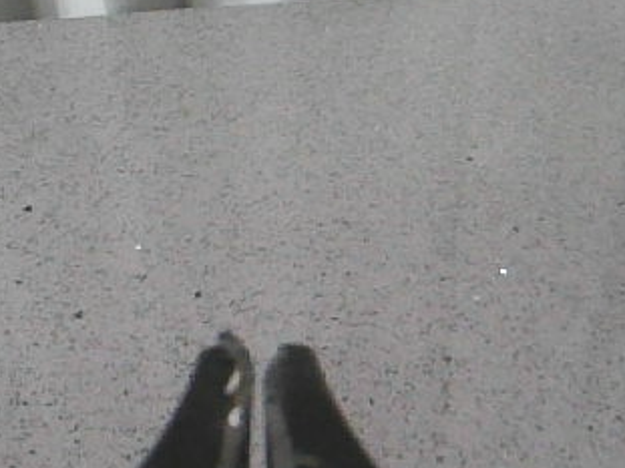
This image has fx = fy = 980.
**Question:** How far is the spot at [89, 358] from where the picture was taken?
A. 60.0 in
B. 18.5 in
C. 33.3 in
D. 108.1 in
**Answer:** B.

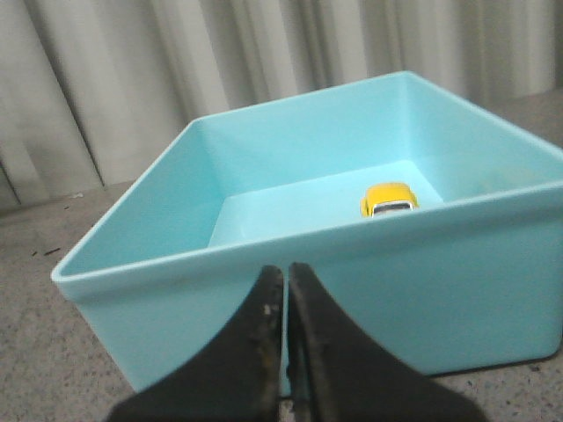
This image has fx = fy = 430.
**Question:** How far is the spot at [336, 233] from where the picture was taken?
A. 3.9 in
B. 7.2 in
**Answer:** B.

